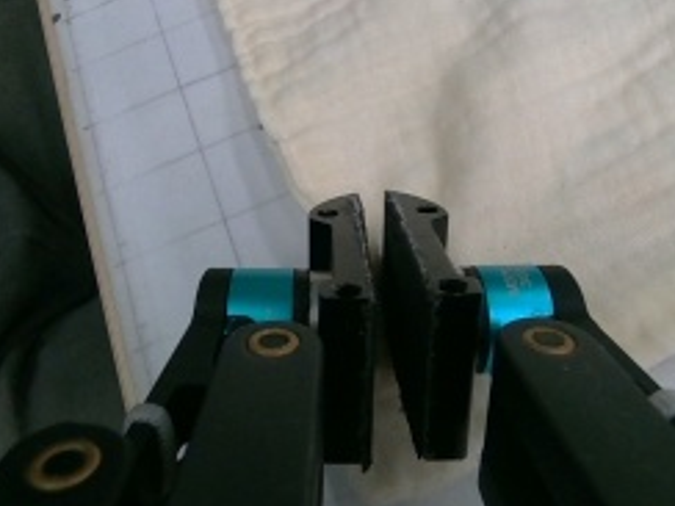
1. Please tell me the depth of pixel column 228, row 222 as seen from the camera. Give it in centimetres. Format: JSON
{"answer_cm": 12.7}
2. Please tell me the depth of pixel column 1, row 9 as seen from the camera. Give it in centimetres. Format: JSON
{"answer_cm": 27.7}
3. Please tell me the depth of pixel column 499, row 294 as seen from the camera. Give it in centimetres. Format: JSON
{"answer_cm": 8.1}
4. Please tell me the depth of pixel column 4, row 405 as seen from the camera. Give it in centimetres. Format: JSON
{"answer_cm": 19.8}
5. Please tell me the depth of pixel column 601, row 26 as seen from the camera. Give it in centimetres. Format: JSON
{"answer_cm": 13.2}
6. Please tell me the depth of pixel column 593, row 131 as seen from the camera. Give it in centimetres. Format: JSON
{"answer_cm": 12.1}
